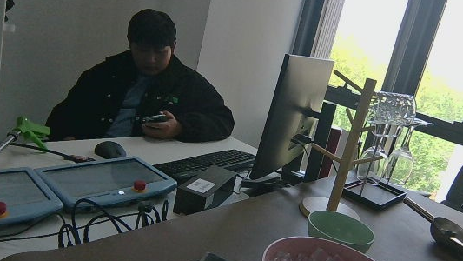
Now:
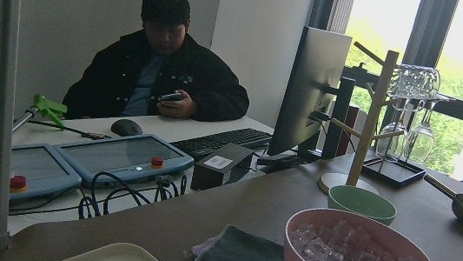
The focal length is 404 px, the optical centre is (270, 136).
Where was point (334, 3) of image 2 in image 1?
[320, 24]
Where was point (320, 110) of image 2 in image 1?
[303, 132]
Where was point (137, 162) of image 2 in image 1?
[120, 185]
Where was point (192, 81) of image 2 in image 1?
[177, 102]
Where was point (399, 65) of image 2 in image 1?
[376, 92]
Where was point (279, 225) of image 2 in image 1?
[259, 252]
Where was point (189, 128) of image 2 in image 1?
[174, 149]
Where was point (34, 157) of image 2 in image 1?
[15, 181]
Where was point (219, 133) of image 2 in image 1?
[203, 155]
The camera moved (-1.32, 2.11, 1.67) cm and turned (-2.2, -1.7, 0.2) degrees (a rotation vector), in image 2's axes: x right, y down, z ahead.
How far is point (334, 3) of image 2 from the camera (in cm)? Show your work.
Same point in image 1: (320, 24)
Lens distortion: small
Corrected for the turn = (320, 24) rotated by (2.2, 1.7, -0.2) degrees = (332, 6)
Parallax in y = 6 − 3 = 3 px, too small to triangulate
Depth ≈ 301.7 cm
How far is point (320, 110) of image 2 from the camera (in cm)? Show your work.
Same point in image 1: (303, 132)
Lens distortion: small
Corrected for the turn = (303, 132) rotated by (2.2, 1.7, -0.2) degrees = (315, 116)
Parallax in y = 116 − 110 = 6 px, too small to triangulate
Depth ≈ 123.2 cm
